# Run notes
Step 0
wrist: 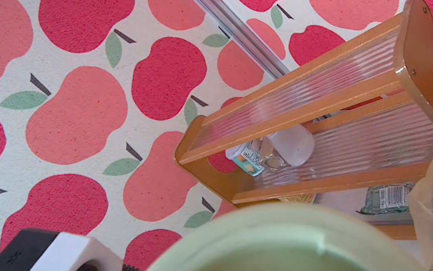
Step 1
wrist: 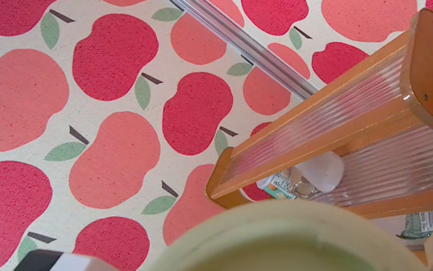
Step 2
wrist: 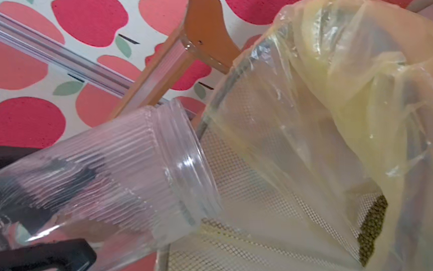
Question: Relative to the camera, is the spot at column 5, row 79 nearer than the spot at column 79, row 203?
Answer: no

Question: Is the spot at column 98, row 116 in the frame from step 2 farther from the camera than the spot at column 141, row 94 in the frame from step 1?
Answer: yes

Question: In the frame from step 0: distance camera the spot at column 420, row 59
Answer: roughly 27.2 cm

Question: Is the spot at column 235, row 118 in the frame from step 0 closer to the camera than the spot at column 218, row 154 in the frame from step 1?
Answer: yes

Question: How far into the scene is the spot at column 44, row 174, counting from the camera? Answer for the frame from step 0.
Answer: roughly 70.8 cm

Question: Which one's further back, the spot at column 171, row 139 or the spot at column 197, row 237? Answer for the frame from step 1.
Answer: the spot at column 171, row 139

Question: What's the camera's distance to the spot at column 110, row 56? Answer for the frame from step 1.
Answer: roughly 76.8 cm

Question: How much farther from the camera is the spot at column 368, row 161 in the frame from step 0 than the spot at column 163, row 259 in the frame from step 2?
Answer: 16.6 cm

